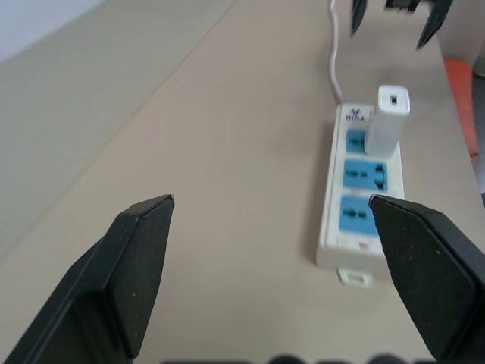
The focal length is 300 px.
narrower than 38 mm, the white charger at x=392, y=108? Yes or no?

Yes.

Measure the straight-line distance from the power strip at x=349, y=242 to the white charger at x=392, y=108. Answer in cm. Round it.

Roughly 11 cm.

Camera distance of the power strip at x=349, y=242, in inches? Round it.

Roughly 8 in.

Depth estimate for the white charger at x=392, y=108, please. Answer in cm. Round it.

Roughly 22 cm.

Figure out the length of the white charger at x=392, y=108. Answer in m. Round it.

Roughly 0.06 m.

